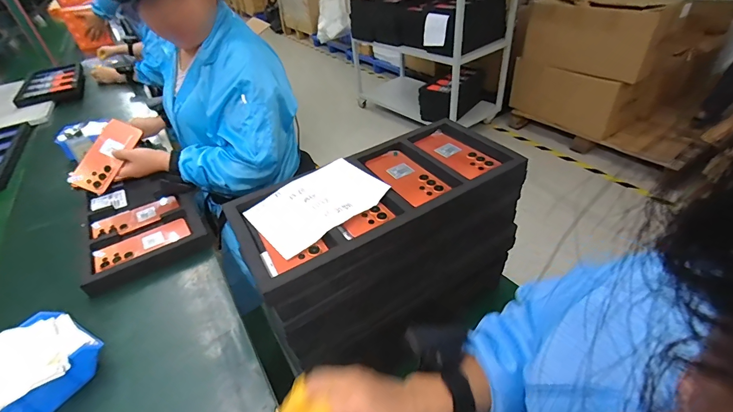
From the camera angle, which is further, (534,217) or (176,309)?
(534,217)

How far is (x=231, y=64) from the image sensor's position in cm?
74.3

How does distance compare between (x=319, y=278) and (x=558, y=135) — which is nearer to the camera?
(x=319, y=278)

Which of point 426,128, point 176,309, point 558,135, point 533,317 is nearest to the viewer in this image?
point 533,317

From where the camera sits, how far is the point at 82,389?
0.50 m

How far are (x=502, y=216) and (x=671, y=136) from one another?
2190mm

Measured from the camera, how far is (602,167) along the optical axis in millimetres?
2172

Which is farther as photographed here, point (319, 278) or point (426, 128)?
point (426, 128)

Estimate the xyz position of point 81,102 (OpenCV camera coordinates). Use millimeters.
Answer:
(-1253, -456, 1566)

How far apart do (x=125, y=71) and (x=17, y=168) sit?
27.39 inches

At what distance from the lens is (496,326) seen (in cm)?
40.5

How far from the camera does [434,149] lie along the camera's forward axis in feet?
2.25

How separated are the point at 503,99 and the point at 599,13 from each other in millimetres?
762

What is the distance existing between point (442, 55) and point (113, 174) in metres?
1.82

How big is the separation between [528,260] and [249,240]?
4.559 ft

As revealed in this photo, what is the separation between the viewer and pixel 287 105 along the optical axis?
0.83 meters

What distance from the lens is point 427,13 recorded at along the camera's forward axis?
205.8 cm

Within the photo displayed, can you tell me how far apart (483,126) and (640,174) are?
106.3cm

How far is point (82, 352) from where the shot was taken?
0.49 meters

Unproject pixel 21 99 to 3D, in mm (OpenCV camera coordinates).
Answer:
(-1397, -432, 1440)

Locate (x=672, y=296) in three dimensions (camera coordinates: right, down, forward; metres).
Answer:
(0.195, 0.057, 0.227)

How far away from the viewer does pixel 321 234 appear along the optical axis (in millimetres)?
528

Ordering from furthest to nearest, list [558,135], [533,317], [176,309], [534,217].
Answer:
[558,135] > [534,217] > [176,309] > [533,317]
